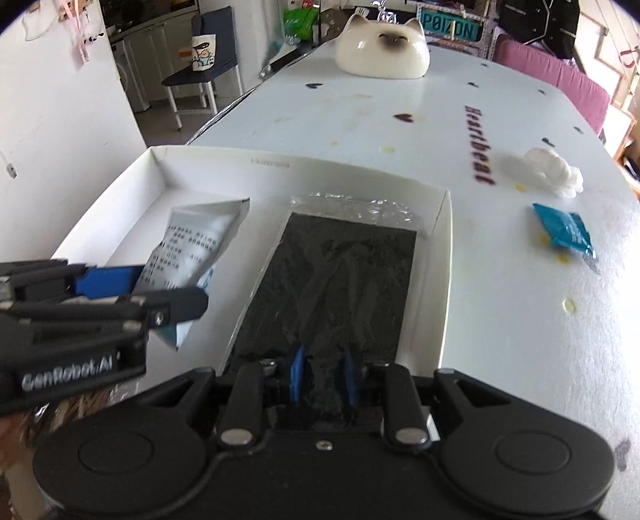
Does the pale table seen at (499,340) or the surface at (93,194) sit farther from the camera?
surface at (93,194)
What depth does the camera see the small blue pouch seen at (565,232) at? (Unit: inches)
8.4
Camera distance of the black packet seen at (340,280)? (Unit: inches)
7.6
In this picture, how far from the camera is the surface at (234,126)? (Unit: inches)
13.3
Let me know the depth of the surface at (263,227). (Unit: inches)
9.0
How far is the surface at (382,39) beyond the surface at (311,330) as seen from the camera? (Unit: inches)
7.7
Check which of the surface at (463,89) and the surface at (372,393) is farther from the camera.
surface at (463,89)
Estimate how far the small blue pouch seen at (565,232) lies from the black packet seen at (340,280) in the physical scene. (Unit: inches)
8.8
